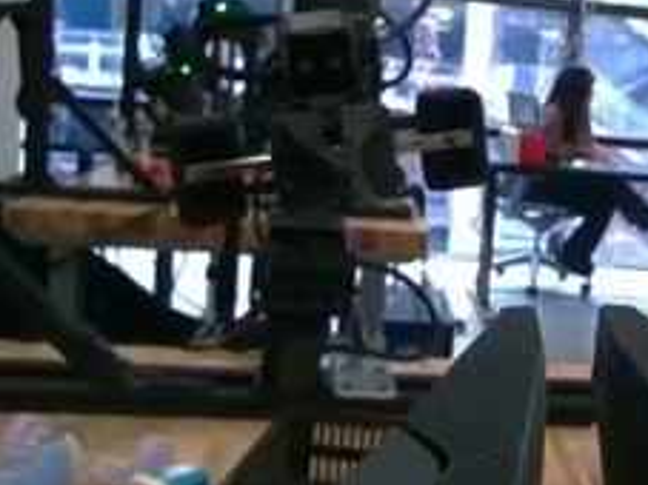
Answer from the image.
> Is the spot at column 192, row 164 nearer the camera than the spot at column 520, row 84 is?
Yes
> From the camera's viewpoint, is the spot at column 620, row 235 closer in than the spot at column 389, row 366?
No
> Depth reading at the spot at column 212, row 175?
It's roughly 559 millimeters from the lens.
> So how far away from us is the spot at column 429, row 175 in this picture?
Maybe 578 millimeters.
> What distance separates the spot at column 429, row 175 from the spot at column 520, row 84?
approx 4166 millimeters
